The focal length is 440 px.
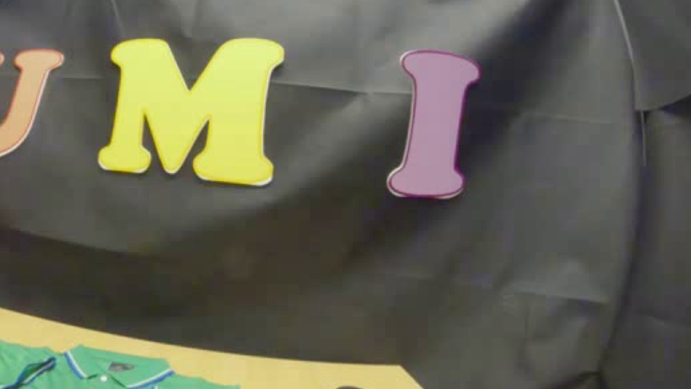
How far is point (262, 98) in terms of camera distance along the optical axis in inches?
31.01

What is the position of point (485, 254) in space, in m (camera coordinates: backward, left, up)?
(-0.802, -0.278, -0.125)

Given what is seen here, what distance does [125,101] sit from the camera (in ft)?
2.480

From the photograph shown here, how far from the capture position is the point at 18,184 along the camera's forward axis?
0.693 m

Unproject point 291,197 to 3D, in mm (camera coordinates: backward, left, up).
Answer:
(-779, 97, -7)

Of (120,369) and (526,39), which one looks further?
(526,39)

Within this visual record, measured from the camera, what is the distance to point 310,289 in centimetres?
79.9

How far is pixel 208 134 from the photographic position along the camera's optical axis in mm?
775

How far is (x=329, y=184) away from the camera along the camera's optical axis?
78.6 centimetres

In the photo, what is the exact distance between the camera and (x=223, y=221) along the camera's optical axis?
76.1 centimetres

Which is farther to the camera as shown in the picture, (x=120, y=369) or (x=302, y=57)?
(x=302, y=57)

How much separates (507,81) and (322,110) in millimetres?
399

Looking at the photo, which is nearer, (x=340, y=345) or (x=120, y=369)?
(x=120, y=369)

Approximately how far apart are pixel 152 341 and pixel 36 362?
11.84 inches

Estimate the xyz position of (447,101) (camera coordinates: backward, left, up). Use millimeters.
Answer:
(-805, -206, 200)

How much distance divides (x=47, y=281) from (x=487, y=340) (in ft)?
2.975

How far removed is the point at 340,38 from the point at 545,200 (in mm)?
545

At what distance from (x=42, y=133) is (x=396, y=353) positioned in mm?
900

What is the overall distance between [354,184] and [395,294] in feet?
0.821

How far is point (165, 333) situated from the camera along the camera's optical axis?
2.455 feet

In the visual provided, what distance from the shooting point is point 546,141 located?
2.678ft
